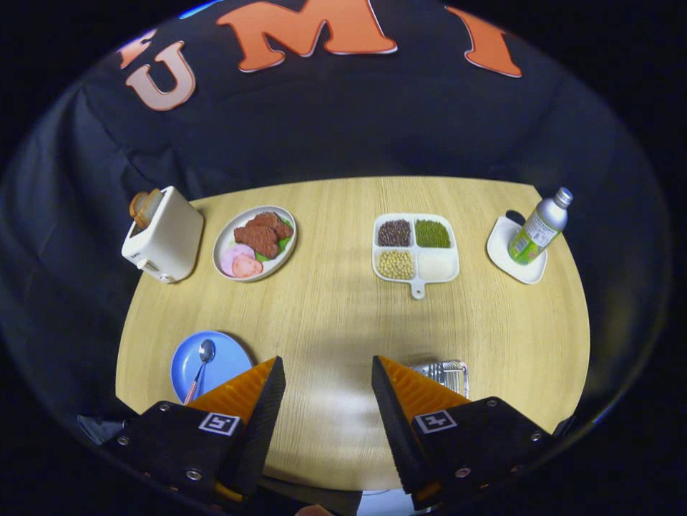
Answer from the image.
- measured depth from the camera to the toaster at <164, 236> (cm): 38.2
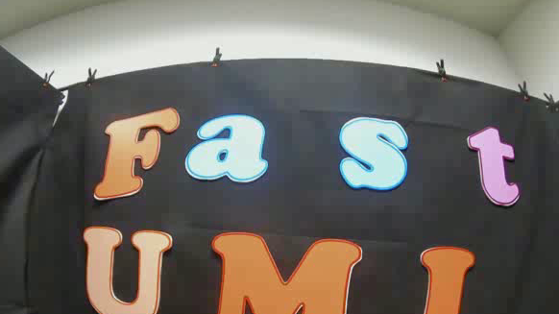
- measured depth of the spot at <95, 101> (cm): 102.9
